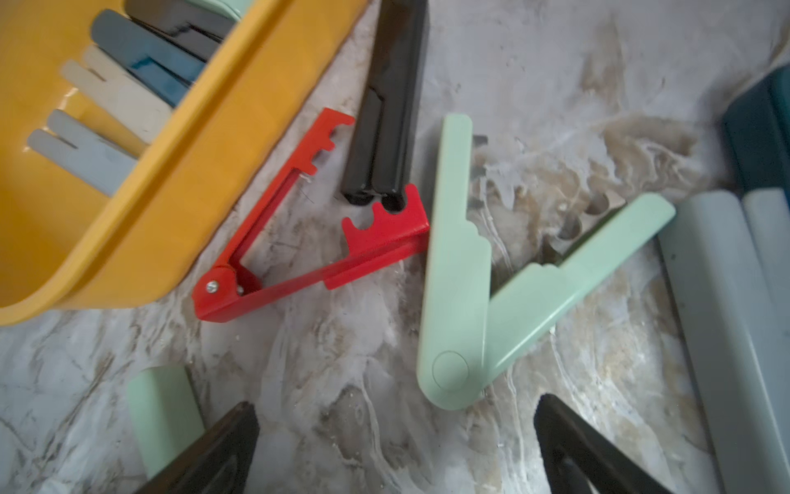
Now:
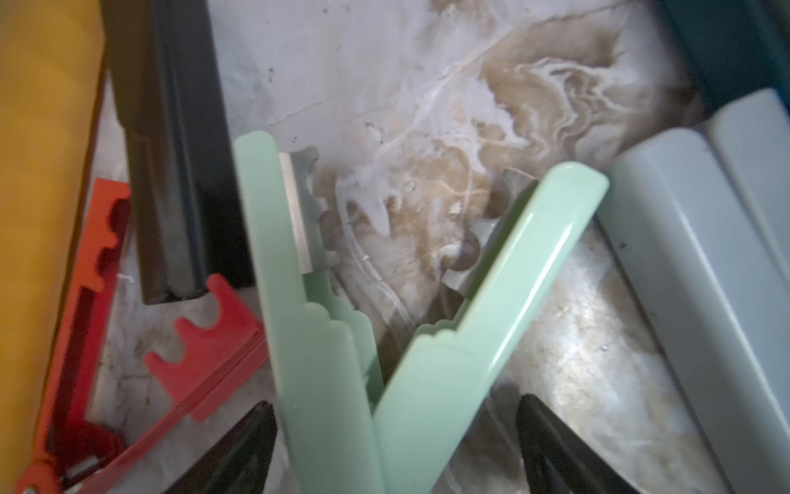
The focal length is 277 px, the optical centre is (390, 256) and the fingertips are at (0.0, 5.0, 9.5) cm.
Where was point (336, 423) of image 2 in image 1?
[467, 296]
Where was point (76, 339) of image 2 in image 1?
[272, 201]
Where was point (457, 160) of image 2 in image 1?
[572, 178]
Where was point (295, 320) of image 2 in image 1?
[455, 229]
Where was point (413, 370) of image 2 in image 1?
[525, 281]
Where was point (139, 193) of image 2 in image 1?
[363, 126]
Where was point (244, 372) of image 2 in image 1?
[383, 262]
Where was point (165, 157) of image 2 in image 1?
[394, 112]
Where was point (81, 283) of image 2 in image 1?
[294, 165]
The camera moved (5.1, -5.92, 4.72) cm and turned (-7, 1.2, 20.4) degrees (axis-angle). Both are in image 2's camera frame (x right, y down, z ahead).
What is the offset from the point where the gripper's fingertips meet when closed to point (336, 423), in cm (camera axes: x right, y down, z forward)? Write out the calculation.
Match in image 1: (467, 296)
Lens distortion: small
Corrected for the turn = (467, 296) rotated by (7, -1.2, -20.4) degrees = (464, 235)
Disparity in y = 235 − 423 = -188 px
Pixels from centre = 235 − 256 = -21 px
Depth = (focal length × move down − pixels from centre × move ahead) / disparity = (277 × (-5.92) − (-21) × 4.72) / (-188) = (-1639.84 − (-99.12)) / (-188) = -1540.72 / (-188) = 8.2 cm
Right of the camera ≈ -1.6 cm
Down from the camera ≈ 4.6 cm
From the fingertips = (right, down, depth) − fingertips = (-1.6, 4.6, 8.2) − (0.0, 5.0, 9.5) = (-1.6, -0.4, -1.3) cm
Between the fingers? yes
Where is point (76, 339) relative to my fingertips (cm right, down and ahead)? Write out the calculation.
Match in image 1: (272, 201)
Lens distortion: small
Corrected for the turn = (272, 201) rotated by (7, -1.2, -20.4) degrees = (244, 213)
Disparity in x = 244 − 76 = 168 px
Pixels from centre = 244 − 390 = -146 px
Depth = (focal length × move right − pixels from centre × move ahead) / disparity = (277 × 5.1 − (-146) × 4.72) / 168 = (1412.7 − (-689.12)) / 168 = 2101.82 / 168 = 12.5 cm
Right of the camera ≈ -14.2 cm
Down from the camera ≈ 3.5 cm
From the fingertips = (right, down, depth) − fingertips = (-14.2, 3.5, 12.5) − (0.0, 5.0, 9.5) = (-14.2, -1.5, 3.0) cm
Between the fingers? no
